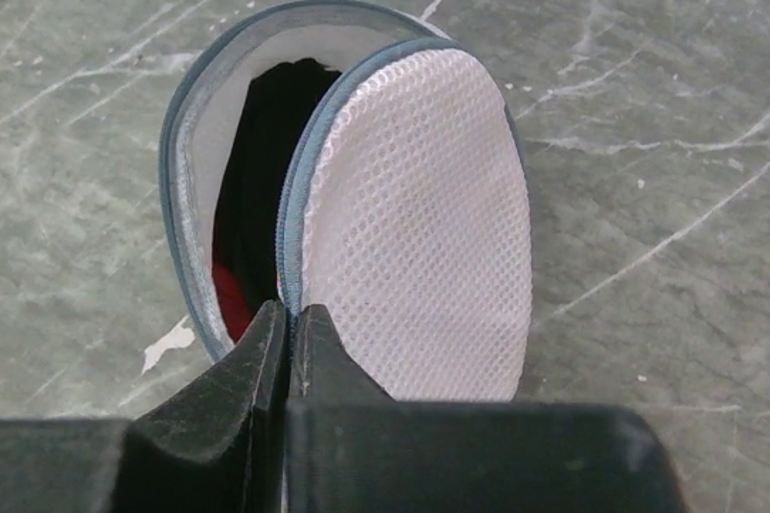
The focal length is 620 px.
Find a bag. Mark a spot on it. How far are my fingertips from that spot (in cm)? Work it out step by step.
Where the fingertips would meet: pixel (298, 318), depth ≈ 14.9 cm
Bag: pixel (347, 192), depth ≈ 15.5 cm
Forward = object depth − fingertip depth = 15.5 − 14.9 = 0.6 cm
Right of the fingertips ≈ 1.2 cm
Down from the fingertips ≈ -3.1 cm
Total distance = √(forward² + right² + down²) = √(0.6² + 1.2² + (-3.1)²) = 3.4 cm
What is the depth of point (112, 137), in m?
0.377
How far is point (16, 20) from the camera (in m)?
0.413
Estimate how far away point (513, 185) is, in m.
0.224
